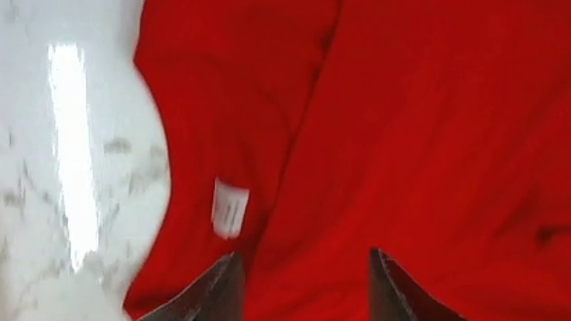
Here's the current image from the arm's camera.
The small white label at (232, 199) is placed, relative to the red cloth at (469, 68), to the left in this shot.
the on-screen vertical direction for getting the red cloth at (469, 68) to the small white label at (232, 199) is down
